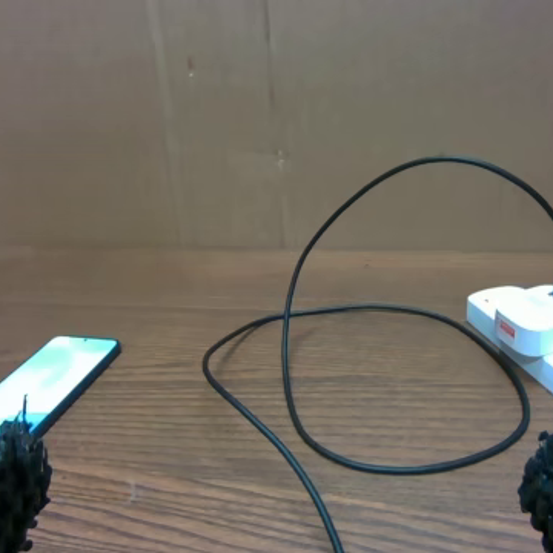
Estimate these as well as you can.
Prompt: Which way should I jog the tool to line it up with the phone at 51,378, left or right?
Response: left

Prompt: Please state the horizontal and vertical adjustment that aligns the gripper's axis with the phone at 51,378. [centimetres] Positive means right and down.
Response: [-21.1, 18.4]

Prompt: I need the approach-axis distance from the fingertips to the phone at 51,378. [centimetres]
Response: 27.2

